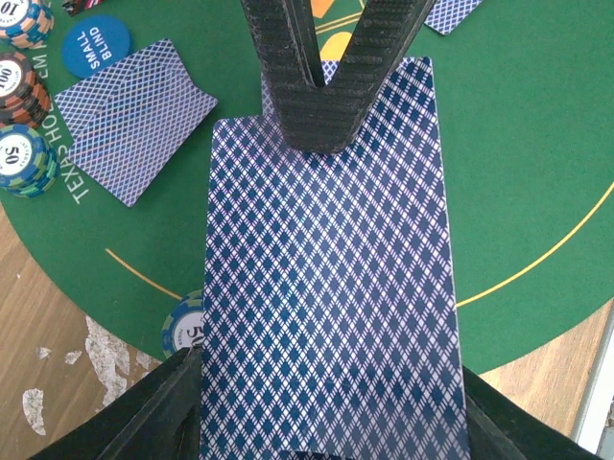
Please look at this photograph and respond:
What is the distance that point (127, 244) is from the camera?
8.92 inches

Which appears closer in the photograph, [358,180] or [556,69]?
[358,180]

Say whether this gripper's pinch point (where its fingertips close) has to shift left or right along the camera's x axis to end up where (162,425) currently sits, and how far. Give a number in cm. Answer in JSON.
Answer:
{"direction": "left", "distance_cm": 2.5}

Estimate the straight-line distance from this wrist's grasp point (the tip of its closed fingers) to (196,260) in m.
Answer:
0.143

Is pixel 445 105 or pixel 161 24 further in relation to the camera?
pixel 161 24

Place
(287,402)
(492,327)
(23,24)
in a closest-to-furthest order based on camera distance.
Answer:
(287,402) < (492,327) < (23,24)

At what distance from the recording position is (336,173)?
91 millimetres

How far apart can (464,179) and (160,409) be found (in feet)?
0.656

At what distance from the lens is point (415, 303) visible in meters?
0.079

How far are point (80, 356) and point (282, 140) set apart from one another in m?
0.201

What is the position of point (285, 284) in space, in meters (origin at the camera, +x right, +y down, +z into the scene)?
(-0.005, 0.012, 0.087)

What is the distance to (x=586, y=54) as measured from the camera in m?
0.221

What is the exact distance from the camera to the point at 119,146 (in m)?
0.234

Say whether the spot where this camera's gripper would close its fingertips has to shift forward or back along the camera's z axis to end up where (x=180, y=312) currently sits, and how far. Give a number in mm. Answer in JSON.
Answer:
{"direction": "forward", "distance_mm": 110}

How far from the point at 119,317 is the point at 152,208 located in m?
0.067

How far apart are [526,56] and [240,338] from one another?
0.790 feet

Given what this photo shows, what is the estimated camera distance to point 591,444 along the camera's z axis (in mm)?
187

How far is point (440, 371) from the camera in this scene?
74 millimetres

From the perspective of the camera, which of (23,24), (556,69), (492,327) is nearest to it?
(492,327)

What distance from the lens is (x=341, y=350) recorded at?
81mm

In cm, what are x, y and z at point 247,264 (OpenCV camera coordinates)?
(-1.4, 0.7, 9.1)

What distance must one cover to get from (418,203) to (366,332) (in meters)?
0.031

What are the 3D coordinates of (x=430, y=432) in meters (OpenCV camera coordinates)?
(0.024, 0.038, 0.071)

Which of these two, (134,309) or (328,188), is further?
(134,309)

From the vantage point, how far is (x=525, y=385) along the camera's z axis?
195 mm

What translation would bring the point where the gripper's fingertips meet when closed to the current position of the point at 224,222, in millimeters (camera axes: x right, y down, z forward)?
(-21, -37, 0)

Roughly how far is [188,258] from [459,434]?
18.3cm
